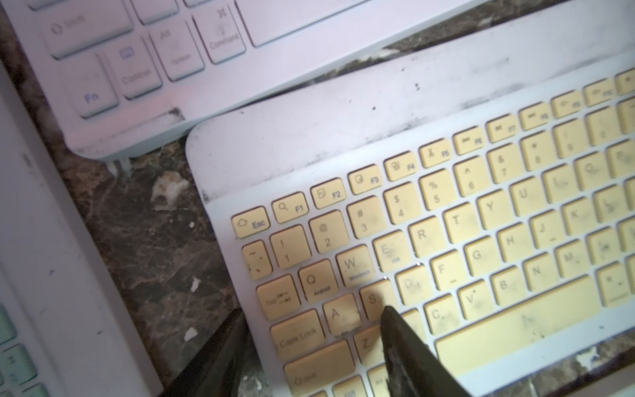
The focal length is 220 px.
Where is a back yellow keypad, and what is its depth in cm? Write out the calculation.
Location: (477, 228)
Edge pixels: (420, 133), (497, 358)
Size in the image = √((497 − 420)² + (358 − 133)²) = 238 px
Physical size ≈ 10.2 cm
Depth = focal length × physical size ÷ size in the image = 220 × 10.2 ÷ 238 = 9.4 cm
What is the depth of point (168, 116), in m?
0.087
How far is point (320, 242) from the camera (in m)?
0.093
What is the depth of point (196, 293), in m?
0.095
